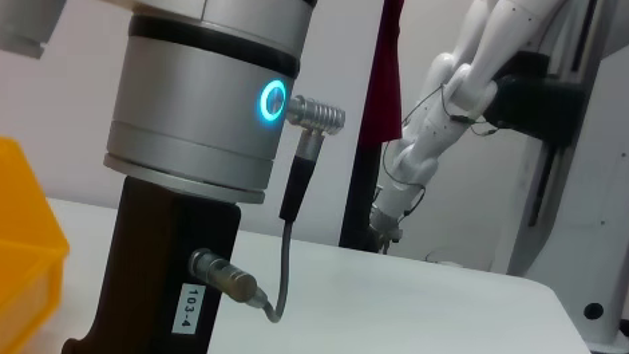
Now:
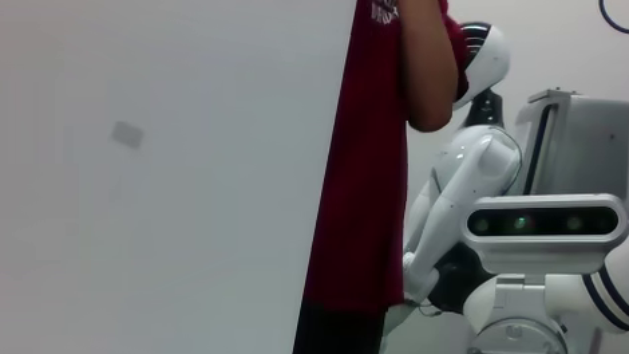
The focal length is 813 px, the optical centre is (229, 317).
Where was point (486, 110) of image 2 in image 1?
out of view
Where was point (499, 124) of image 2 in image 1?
out of view
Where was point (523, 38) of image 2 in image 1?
out of view
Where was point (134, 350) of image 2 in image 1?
hidden
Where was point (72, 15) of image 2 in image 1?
out of view
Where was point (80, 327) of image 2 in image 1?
hidden
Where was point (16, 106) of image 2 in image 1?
out of view
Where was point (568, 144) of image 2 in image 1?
out of view
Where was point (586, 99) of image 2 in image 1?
out of view
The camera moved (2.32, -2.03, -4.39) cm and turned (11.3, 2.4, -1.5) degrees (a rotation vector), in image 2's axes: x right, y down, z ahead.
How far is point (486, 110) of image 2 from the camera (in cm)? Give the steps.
Match in image 1: out of view, so can't triangulate
Depth by eye ≈ 196.8 cm
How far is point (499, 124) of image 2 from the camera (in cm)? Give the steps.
Match in image 1: out of view, so can't triangulate
Depth by eye ≈ 197.5 cm
